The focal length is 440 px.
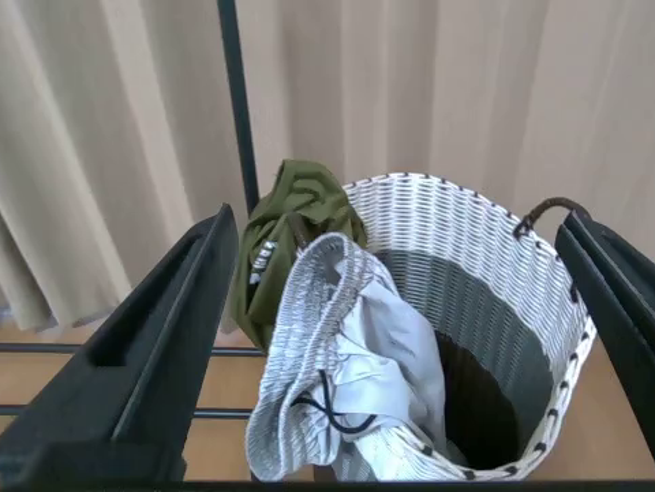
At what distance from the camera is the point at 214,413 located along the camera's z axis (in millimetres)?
862

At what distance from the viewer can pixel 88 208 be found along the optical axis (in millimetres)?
963

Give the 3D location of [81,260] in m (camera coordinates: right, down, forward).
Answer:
(-0.525, 0.031, 1.003)

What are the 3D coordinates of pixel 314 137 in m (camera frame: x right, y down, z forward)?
(-0.022, -0.206, 0.855)

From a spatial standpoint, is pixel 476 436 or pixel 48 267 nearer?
pixel 476 436

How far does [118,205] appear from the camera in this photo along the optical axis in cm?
94.6

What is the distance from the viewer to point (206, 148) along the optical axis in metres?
0.90

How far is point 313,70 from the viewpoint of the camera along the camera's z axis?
785 millimetres

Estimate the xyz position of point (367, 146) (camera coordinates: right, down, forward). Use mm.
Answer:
(78, -185, 834)

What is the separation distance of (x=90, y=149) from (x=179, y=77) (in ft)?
0.75

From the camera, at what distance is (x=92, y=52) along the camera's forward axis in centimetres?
75.5

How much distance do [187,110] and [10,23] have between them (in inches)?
11.38

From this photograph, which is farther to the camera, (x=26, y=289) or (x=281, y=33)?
(x=26, y=289)

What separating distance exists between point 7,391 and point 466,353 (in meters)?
0.89

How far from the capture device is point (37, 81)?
0.82 metres

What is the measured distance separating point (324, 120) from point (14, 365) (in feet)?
2.65

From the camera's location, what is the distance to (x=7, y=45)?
77.5cm

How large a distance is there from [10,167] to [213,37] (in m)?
0.45

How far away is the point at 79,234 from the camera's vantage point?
97.8cm

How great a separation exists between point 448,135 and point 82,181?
0.73 m
